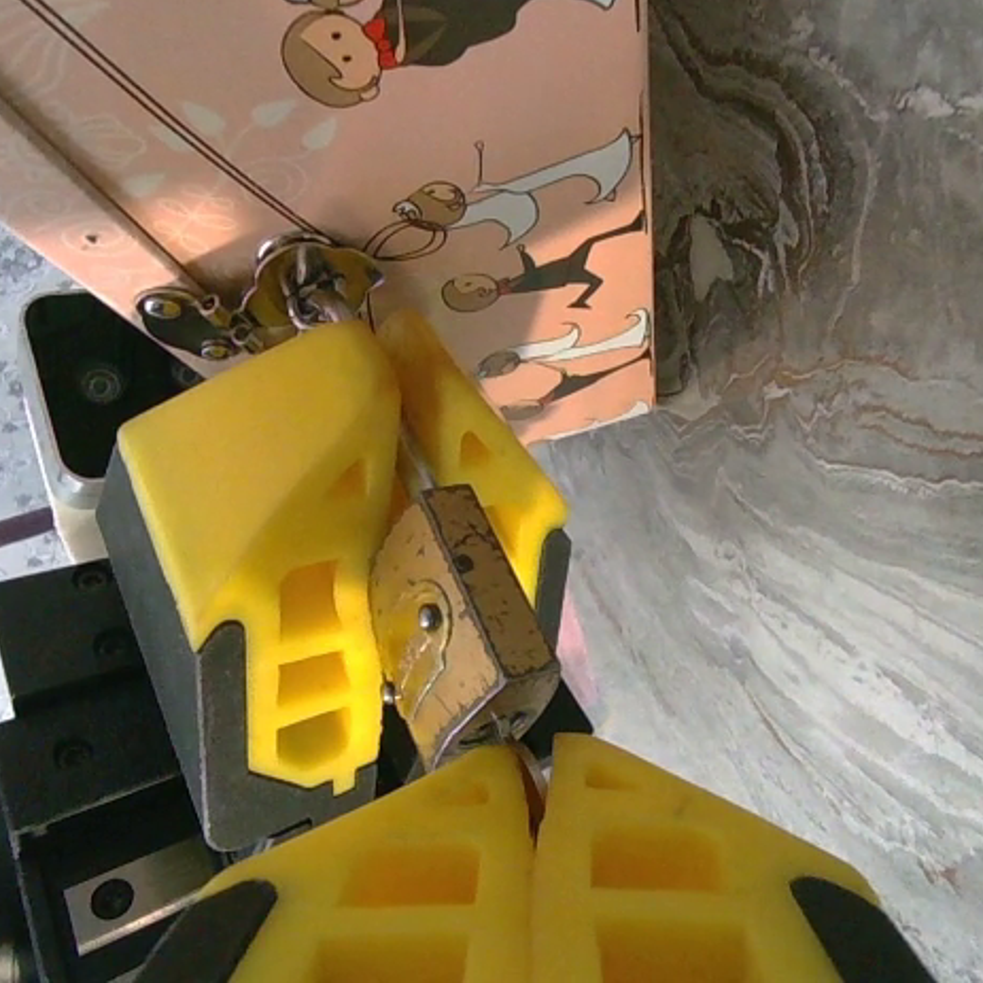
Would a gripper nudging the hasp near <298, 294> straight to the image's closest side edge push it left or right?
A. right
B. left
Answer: B.
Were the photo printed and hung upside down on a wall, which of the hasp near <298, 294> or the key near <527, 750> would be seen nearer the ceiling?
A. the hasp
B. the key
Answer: B.
